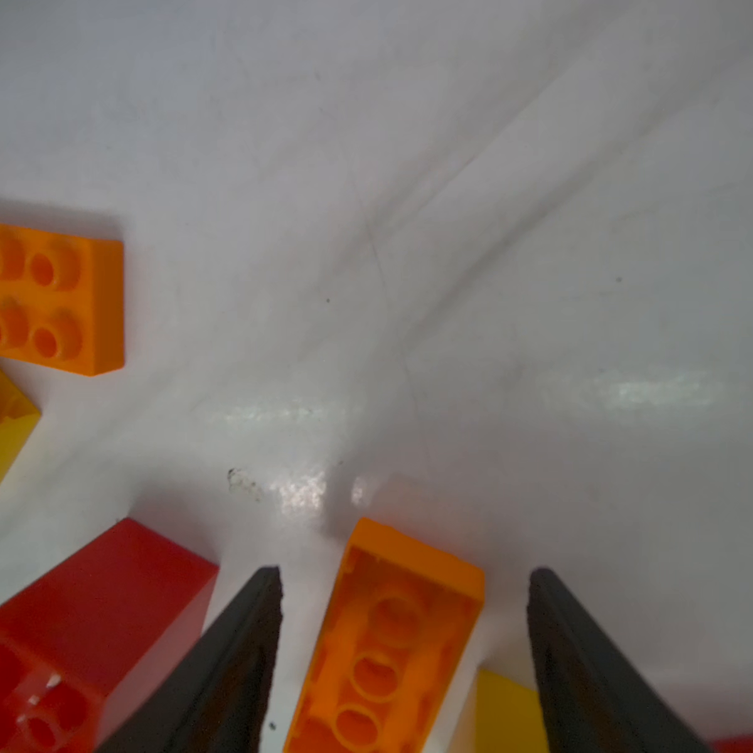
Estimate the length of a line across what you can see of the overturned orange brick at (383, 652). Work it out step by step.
True span ≈ 3.2 cm
Edges: (319, 633), (454, 675)
Apparent span = sqrt((454 - 319)^2 + (675 - 633)^2) = 141 px
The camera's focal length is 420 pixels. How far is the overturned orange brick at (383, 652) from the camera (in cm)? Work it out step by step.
Distance from the camera = focal length * true span / apparent span = 420 * 3.2 / 141 = 9.5 cm
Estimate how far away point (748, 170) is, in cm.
7.9
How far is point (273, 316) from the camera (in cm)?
10.2
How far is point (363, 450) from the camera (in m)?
0.104
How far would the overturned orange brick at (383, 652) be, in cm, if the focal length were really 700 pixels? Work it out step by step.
Distance from the camera = focal length * true span / apparent span = 700 * 3.2 / 141 = 15.9 cm
